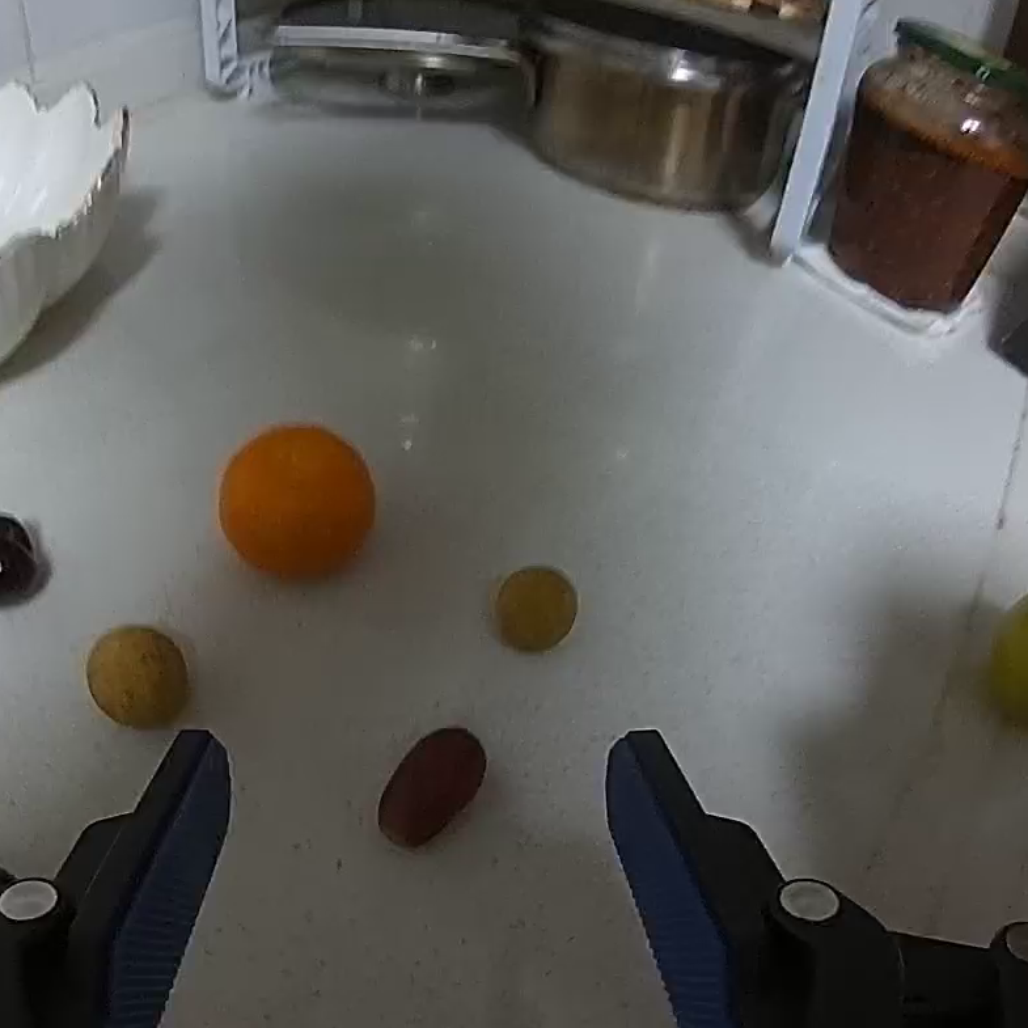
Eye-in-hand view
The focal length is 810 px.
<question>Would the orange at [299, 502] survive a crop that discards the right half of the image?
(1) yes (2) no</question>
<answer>(1)</answer>
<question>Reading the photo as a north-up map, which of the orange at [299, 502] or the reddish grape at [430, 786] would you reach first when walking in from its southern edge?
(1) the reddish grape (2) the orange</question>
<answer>(1)</answer>
